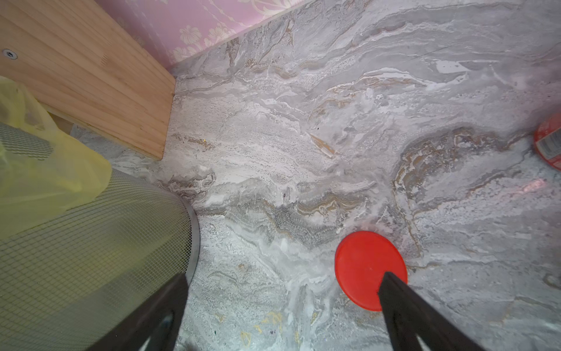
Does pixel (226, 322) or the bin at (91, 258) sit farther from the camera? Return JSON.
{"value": "pixel (226, 322)"}
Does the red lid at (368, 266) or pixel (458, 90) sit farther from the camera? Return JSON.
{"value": "pixel (458, 90)"}
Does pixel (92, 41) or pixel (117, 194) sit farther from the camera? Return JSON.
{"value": "pixel (92, 41)"}
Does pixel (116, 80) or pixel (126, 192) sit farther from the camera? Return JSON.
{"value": "pixel (116, 80)"}
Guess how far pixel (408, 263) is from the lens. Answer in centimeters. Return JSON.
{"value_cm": 20.8}
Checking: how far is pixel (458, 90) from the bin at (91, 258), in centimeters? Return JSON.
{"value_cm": 43.0}
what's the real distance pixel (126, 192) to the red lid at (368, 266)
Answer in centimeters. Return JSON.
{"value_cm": 26.7}
